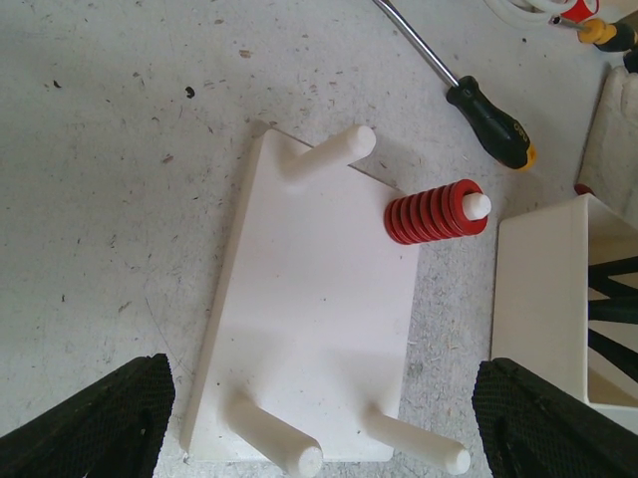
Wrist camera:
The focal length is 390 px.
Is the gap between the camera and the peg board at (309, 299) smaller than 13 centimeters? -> no
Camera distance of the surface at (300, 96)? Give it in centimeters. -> 23.0 centimeters
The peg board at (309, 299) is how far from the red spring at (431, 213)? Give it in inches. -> 3.1 inches
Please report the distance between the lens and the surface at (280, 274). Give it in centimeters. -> 19.4 centimeters
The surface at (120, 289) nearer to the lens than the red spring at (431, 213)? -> yes
